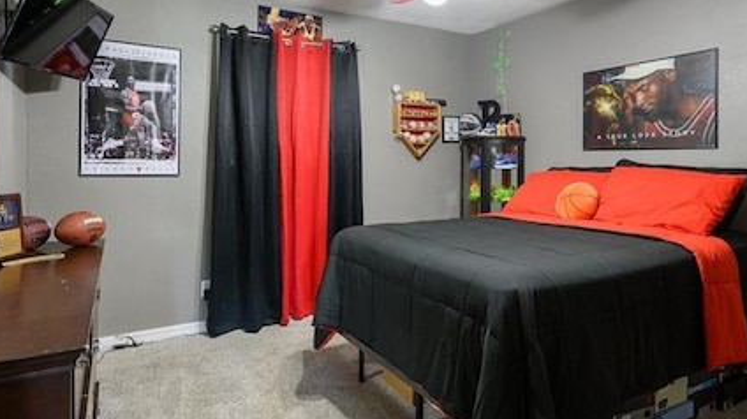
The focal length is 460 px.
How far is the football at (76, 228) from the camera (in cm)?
206.2
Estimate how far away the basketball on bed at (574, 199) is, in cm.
285.5
